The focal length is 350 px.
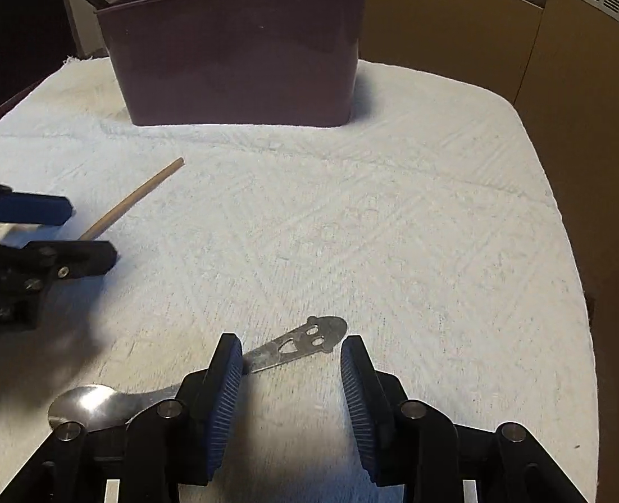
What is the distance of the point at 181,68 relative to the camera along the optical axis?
0.205 meters

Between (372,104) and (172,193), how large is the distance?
6.86 inches

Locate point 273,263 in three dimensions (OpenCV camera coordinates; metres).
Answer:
(-0.018, 0.006, 0.170)

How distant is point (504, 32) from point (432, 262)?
0.563m

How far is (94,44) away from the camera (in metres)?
1.661

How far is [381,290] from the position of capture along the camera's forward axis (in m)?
0.162

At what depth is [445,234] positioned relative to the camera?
18.5 cm

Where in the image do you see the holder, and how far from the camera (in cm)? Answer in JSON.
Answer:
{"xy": [237, 51], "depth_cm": 19.5}

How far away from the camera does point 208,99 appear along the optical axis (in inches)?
8.87

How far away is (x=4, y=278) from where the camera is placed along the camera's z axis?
0.279 feet

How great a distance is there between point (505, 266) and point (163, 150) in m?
0.233

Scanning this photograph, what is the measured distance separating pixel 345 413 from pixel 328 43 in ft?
0.672

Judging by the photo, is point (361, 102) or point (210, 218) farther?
point (361, 102)

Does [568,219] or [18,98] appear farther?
[18,98]

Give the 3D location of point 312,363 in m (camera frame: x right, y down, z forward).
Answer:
(0.001, 0.047, 0.141)

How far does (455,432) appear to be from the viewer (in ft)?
0.233

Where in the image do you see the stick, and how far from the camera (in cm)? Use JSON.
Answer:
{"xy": [136, 194], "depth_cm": 19.6}

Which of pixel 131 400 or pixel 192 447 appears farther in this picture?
pixel 131 400

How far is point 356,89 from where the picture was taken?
279 mm

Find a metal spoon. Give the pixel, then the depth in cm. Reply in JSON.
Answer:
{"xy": [287, 351], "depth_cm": 14.3}
